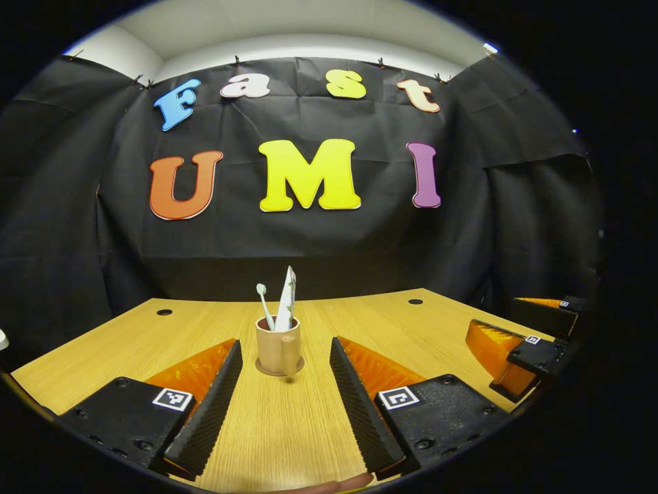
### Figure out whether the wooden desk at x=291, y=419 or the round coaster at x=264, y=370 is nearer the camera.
Should be the wooden desk.

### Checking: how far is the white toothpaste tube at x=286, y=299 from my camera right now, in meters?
Somewhere near 0.325 m.

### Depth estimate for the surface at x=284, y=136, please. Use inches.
That's 26.5 in.

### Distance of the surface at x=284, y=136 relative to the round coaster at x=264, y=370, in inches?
30.7 in

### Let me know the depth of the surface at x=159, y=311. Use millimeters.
Around 474 mm.

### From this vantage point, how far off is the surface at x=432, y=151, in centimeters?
About 74.3 cm.

